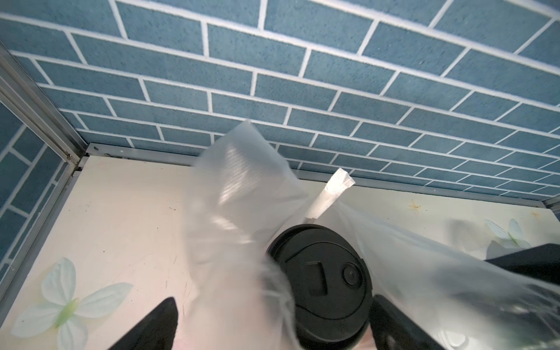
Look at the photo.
The spot at pixel (x=218, y=49) has a depth from the camera of 23.6 cm.
Relative to the camera, the black-lid cup at (x=321, y=278) sits at a depth of 14.3 cm.
The range from the camera to the spot at pixel (x=302, y=245) is 15.3 cm.
The picture puts the spot at pixel (x=497, y=162) at a depth of 41.1 cm.
Of the pair the spot at pixel (x=110, y=155) and the spot at pixel (x=132, y=50), the one farther out is the spot at pixel (x=110, y=155).
As the crow flies, the black-lid cup at (x=321, y=278) to the spot at pixel (x=471, y=132) is 40.3 cm.
